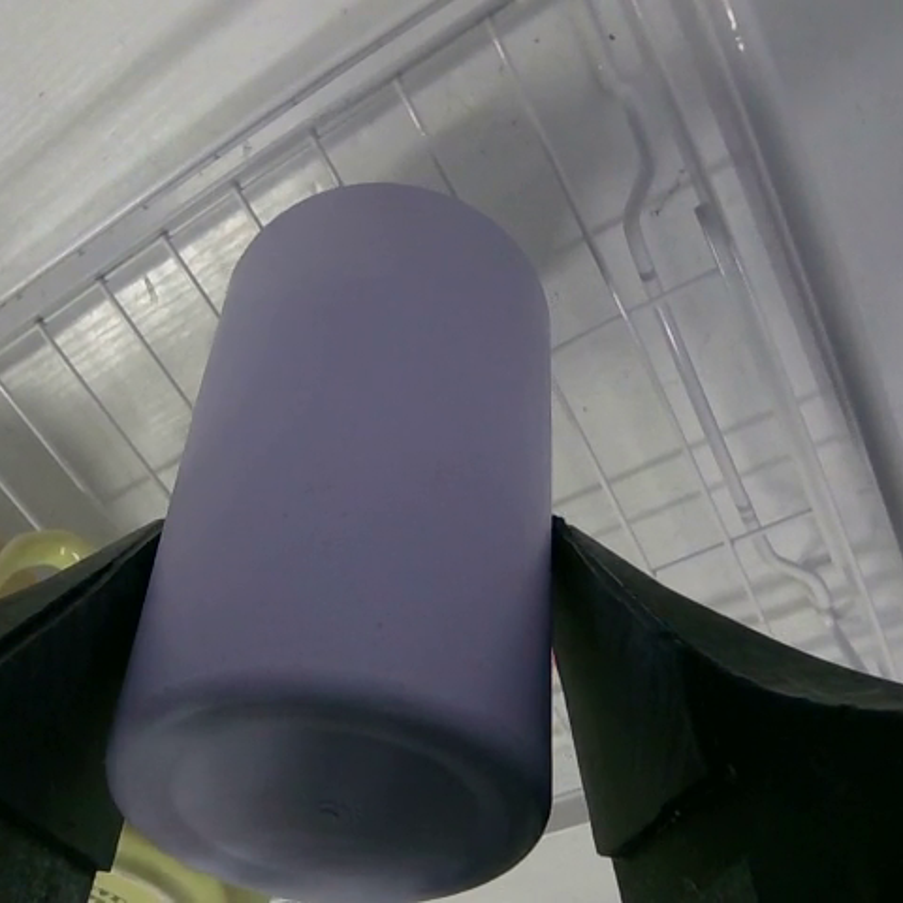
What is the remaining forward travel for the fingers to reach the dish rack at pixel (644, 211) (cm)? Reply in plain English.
The approach-axis offset between the TCP and the dish rack at pixel (644, 211) is 12.9 cm.
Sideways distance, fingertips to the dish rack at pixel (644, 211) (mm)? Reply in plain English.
Taken left-right from the claw, the dish rack at pixel (644, 211) is located 87 mm to the right.
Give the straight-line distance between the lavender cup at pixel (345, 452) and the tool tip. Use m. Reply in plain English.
Distance from the claw tips to the lavender cup at pixel (345, 452) is estimated at 0.041 m.
